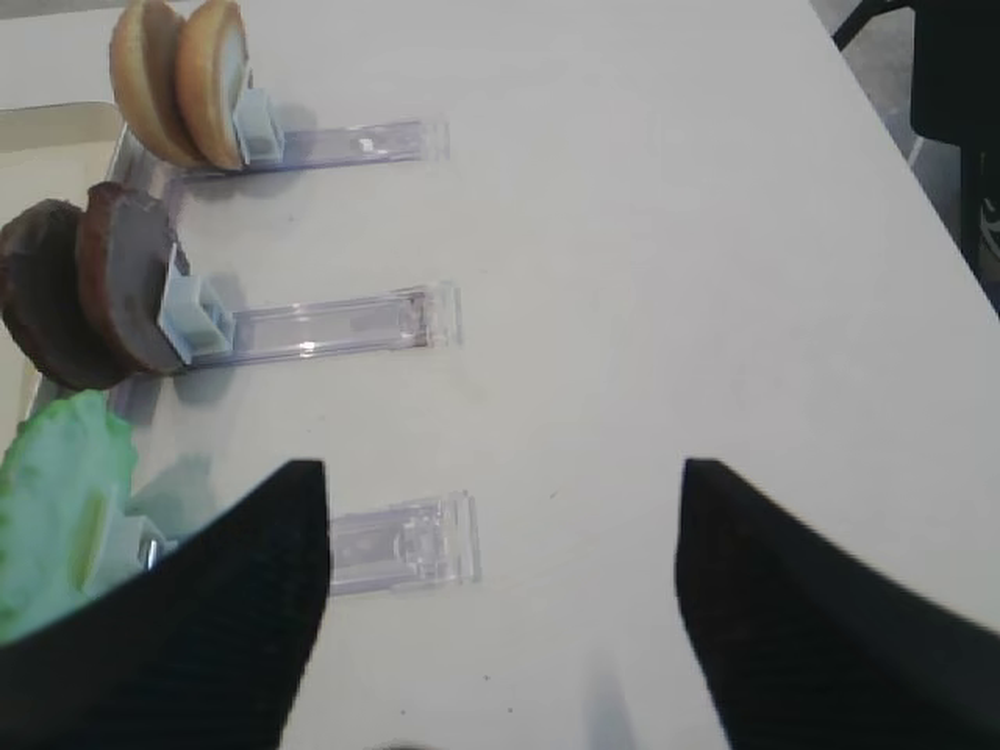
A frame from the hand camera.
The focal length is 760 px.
Query: right of the claw: the green leaf at (63, 500)? Yes or no?
Result: no
Query: What advance is still needed to bring the fingertips level with the green leaf at (63, 500)? Roughly is fine. Use a full sentence.
Result: Only counting the approach direction, the green leaf at (63, 500) is forward of the fingertip plane by 13 centimetres.
